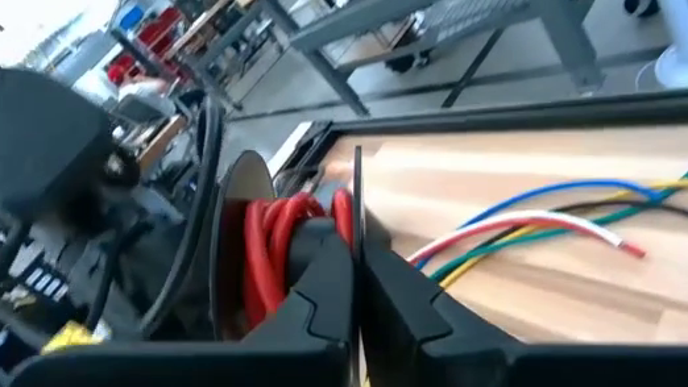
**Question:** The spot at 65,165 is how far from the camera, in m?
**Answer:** 0.171 m

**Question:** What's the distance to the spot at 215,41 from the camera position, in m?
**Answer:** 4.666 m

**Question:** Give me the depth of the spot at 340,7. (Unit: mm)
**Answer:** 1715 mm

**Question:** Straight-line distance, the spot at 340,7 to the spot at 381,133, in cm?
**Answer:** 128.7 cm

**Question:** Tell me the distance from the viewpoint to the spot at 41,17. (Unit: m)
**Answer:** 4.225 m

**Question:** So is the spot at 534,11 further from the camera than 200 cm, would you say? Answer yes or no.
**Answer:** No

